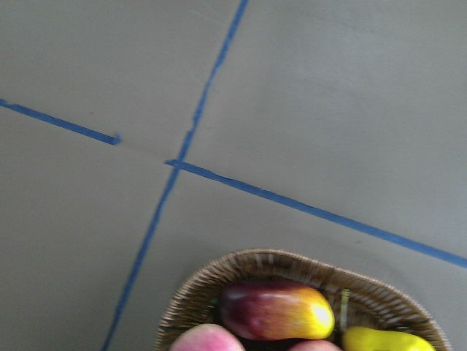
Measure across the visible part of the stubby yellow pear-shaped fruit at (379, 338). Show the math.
Physical size: about 7.4 cm
Opposite edges: (343, 338), (422, 338)
Apparent size = 422 - 343 = 79 px
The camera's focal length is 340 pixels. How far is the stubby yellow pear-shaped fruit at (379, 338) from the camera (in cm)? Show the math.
Distance from the camera = focal length * physical size / apparent size = 340 * 7.4 / 79 = 31.8 cm
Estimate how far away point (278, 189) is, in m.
0.414
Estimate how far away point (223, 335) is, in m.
0.309
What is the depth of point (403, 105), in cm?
41.1
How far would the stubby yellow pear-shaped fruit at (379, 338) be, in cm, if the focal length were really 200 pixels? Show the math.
Distance from the camera = focal length * physical size / apparent size = 200 * 7.4 / 79 = 18.7 cm
